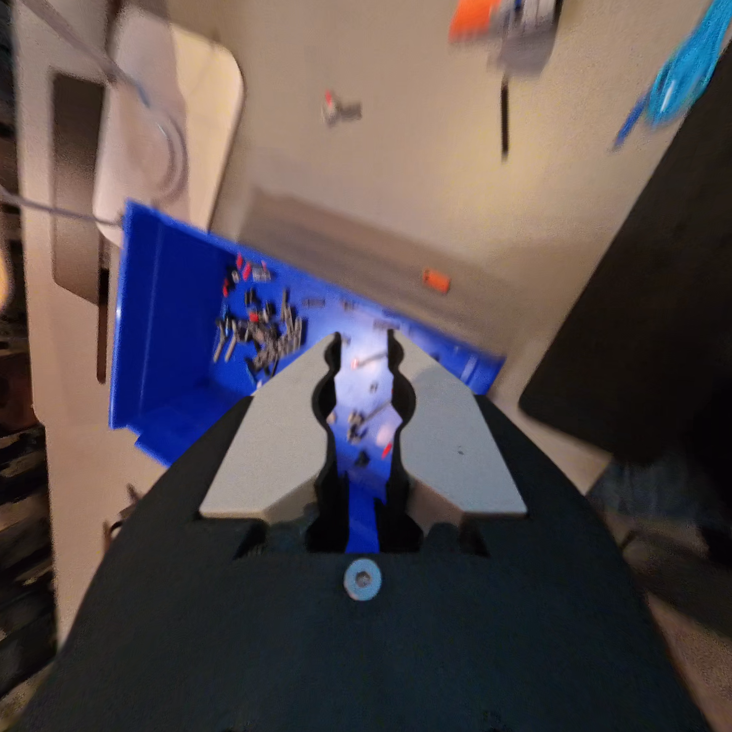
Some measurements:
> How far is point column 201, row 105 from where the picture was taken, in centimeters? No need to be exact.
30
> How far does the camera sit from point column 493, row 510, in centimeters? No need to be exact.
6
> Give the depth of point column 4, row 511 relative to the camera. (in centimeters) No need to be exact.
240
> What's the camera's distance to point column 603, row 143, in centimeters? No need to be exact.
20
> Need depth of point column 416, row 354 from the camera. (in centimeters) No need to be exact.
11
> What is the direct line distance between point column 493, row 510 and point column 416, row 354, in centimeters? No need to be exact.
6
